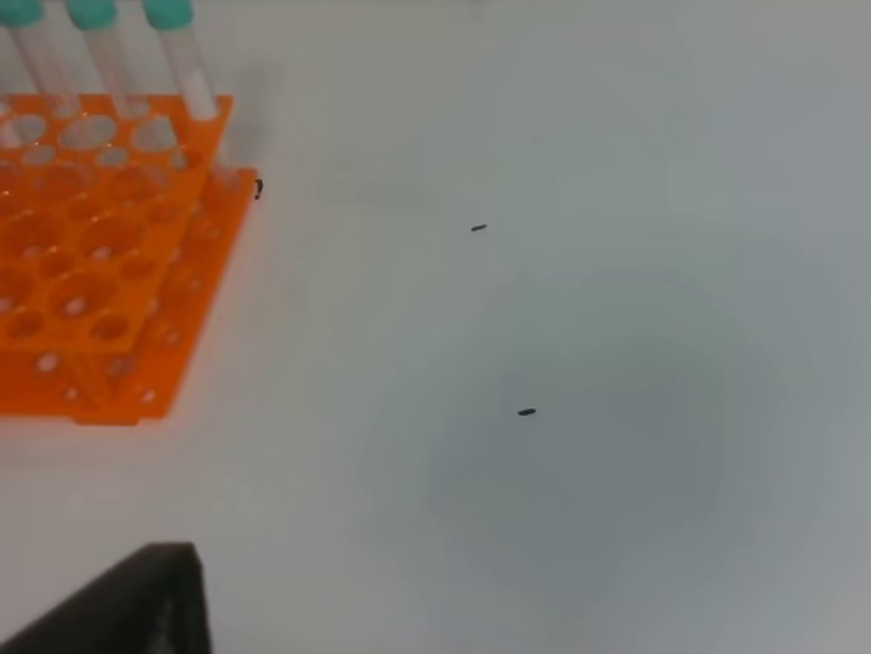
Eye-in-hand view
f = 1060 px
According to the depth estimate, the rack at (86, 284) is 465 millimetres from the camera.
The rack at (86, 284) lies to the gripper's left.
